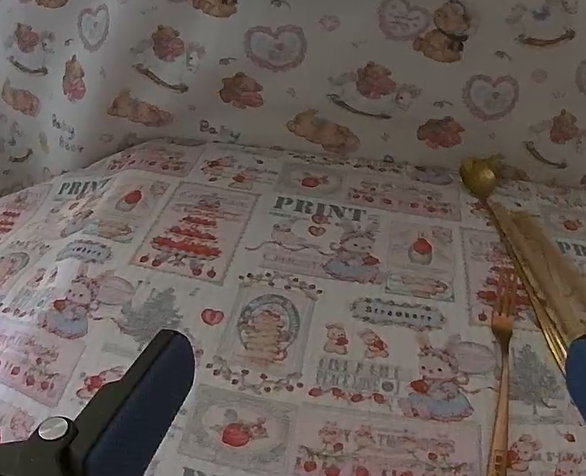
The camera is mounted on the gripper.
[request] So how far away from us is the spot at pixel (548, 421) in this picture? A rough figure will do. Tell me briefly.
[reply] The spot at pixel (548, 421) lies at roughly 156 mm from the camera.
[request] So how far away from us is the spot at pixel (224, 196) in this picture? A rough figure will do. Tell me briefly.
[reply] The spot at pixel (224, 196) lies at roughly 265 mm from the camera.
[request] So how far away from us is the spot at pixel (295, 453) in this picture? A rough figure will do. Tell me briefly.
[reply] The spot at pixel (295, 453) lies at roughly 154 mm from the camera.
